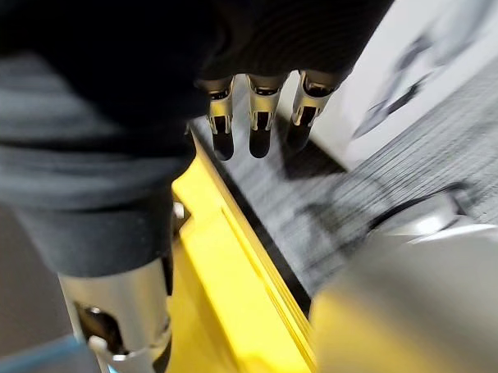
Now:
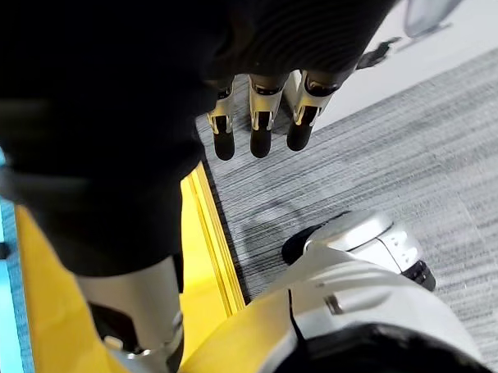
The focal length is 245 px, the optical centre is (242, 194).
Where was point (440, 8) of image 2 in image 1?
[466, 32]
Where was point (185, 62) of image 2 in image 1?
on the gripper
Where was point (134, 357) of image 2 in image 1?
on the gripper
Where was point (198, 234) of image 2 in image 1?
[276, 312]
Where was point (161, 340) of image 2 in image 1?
on the gripper
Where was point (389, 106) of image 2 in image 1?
[439, 117]
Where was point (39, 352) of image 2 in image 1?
out of view
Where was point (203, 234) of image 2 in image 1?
[282, 312]
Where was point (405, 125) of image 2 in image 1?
[466, 131]
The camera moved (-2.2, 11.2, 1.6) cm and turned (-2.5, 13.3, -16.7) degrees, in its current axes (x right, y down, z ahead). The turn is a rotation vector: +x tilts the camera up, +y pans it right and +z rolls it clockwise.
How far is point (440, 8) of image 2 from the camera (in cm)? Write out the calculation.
Same point in image 1: (466, 32)
Lens distortion: too large to triangulate
Estimated depth ~ 30.6 cm
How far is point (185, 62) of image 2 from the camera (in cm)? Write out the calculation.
Same point in image 1: it moves with the camera, so can't triangulate
Estimated depth ~ 4.8 cm
